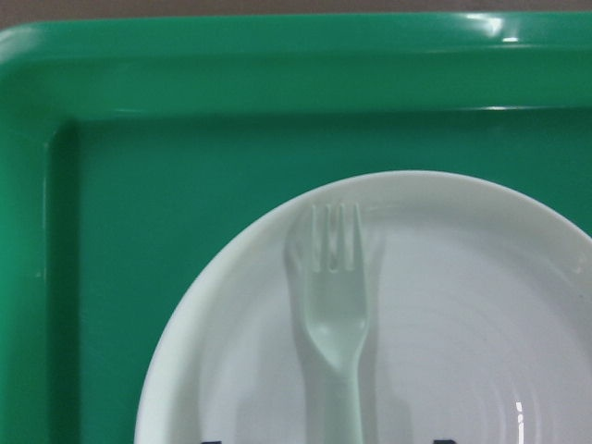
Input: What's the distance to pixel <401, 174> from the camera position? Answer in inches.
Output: The depth is 5.8 inches.
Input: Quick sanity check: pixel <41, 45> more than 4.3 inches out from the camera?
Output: Yes
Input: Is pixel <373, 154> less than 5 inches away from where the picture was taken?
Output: No
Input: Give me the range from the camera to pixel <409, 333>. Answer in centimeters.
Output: Depth: 16.0 centimeters.
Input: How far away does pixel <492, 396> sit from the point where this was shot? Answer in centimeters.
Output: About 15.9 centimeters from the camera.
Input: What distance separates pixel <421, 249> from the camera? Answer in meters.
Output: Approximately 0.162 meters.
